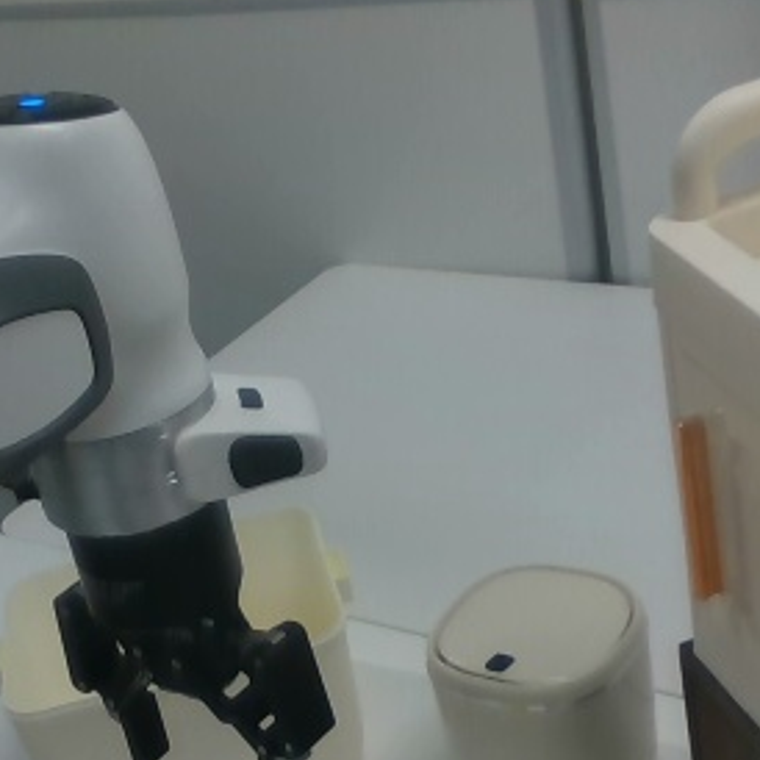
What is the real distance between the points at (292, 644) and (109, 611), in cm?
8.4
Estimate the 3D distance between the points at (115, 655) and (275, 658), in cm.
13.7
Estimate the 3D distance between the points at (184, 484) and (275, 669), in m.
0.10
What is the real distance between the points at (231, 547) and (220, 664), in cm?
5.4
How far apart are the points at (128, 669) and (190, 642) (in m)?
0.05
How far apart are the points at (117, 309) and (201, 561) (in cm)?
12.9
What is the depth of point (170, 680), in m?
0.81
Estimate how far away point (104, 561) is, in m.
0.74
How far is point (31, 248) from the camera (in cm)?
64.3
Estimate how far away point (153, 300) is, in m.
0.68
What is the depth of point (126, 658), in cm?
80.5
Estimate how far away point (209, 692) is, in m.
0.78
